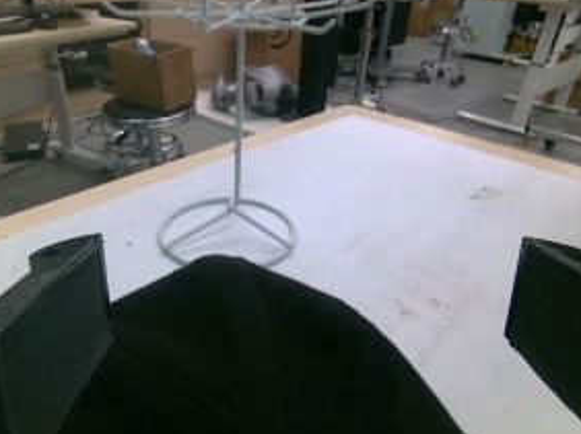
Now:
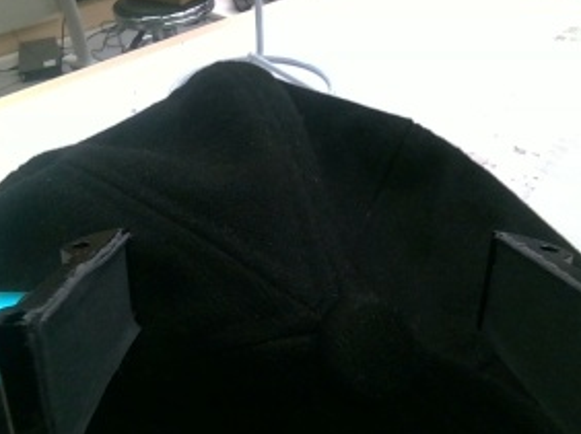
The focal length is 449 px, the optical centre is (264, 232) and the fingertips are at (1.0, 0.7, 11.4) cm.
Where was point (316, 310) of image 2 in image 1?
out of view
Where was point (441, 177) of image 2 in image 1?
[361, 348]
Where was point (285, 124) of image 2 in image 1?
[255, 324]
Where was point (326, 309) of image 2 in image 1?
out of view
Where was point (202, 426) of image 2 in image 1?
out of view
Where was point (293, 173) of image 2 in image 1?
[259, 365]
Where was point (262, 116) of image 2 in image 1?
[240, 317]
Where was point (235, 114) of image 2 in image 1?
[223, 314]
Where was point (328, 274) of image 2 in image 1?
out of view
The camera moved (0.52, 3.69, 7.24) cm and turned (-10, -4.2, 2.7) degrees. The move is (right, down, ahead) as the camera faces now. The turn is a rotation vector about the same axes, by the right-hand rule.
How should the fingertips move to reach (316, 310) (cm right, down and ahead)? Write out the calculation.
Match in image 1: out of view, so can't triangulate
Estimated depth ~ 10.3 cm
Right of the camera = (x - centre x) * depth / focal length = (316 - 264) * 10.3 / 449 = 1.2 cm
Down from the camera = (y - centre y) * depth / focal length = (310 - 232) * 10.3 / 449 = 1.8 cm
From the fingertips = (right, down, depth) - fingertips = (1.2, 1.8, 10.3) - (1.0, 0.7, 11.4) = (0.2, 1.1, -1.1) cm
Between the fingers? yes
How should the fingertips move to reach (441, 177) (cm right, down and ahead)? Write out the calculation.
Match in image 1: (361, 348)
Lens distortion: small
Corrected for the turn = (361, 348) rotated by (10, 4.2, -2.7) degrees = (396, 263)
Parallax in y = 263 - 177 = 86 px
Pixels from centre = 263 - 232 = 31 px
Depth = (focal length * move down - pixels from centre * move ahead) / parallax = (449 * 3.69 - 31 * 7.24) / 86 = (1656.81 - 224.44) / 86 = 1432.37 / 86 = 16.7 cm
Right of the camera = (x - centre x) * depth / focal length = (441 - 264) * 16.7 / 449 = 6.6 cm
Down from the camera = (y - centre y) * depth / focal length = (177 - 232) * 16.7 / 449 = -2.0 cm
From the fingertips = (right, down, depth) - fingertips = (6.6, -2.0, 16.7) - (1.0, 0.7, 11.4) = (5.6, -2.7, 5.3) cm
Between the fingers? no
